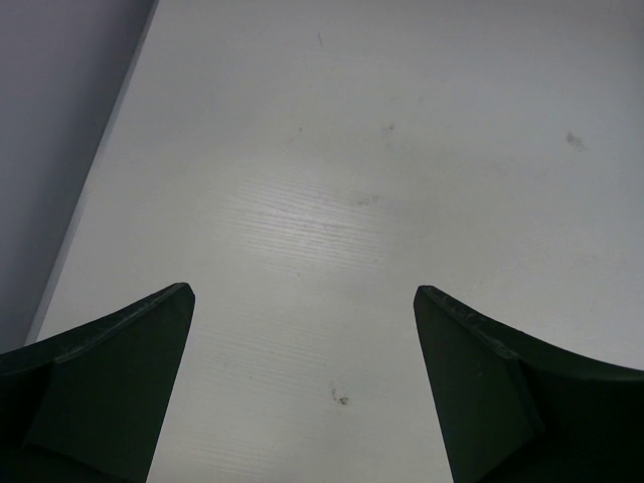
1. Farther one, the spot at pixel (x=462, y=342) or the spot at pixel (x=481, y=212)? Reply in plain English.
Looking at the spot at pixel (x=462, y=342) and the spot at pixel (x=481, y=212), the one further back is the spot at pixel (x=481, y=212).
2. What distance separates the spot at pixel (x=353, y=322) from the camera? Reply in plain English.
The camera's distance to the spot at pixel (x=353, y=322) comes out to 0.359 m.
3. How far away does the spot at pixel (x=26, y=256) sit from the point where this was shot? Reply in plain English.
The image puts the spot at pixel (x=26, y=256) at a depth of 0.383 m.
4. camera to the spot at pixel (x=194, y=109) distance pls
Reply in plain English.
The distance from the camera to the spot at pixel (x=194, y=109) is 0.409 m.
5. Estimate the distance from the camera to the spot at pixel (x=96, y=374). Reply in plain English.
Measured from the camera, the spot at pixel (x=96, y=374) is 0.085 m away.
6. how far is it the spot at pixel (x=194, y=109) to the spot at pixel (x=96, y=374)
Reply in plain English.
The vector from the spot at pixel (x=194, y=109) to the spot at pixel (x=96, y=374) has a length of 0.376 m.
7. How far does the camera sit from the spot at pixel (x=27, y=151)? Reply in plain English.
Seen from the camera, the spot at pixel (x=27, y=151) lies at a depth of 0.364 m.
